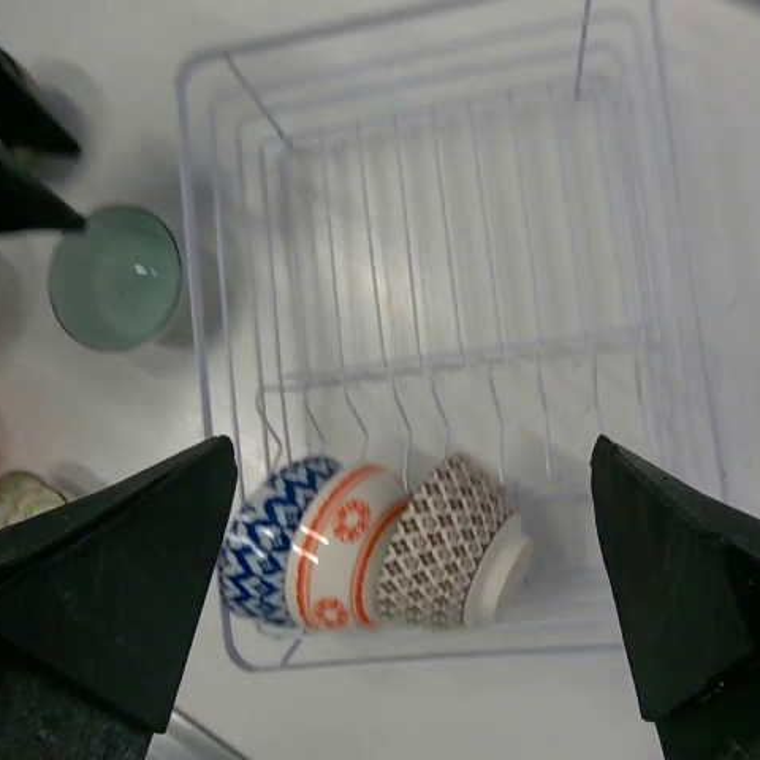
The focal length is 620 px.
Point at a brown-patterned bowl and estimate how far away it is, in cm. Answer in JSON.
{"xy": [459, 537], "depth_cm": 34.7}
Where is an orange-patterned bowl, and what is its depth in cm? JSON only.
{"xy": [347, 526], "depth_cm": 36.0}
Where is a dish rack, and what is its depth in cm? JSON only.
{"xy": [439, 265], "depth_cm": 48.6}
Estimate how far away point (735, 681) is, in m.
0.078
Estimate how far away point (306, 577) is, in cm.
35.7
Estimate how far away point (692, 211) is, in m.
0.456
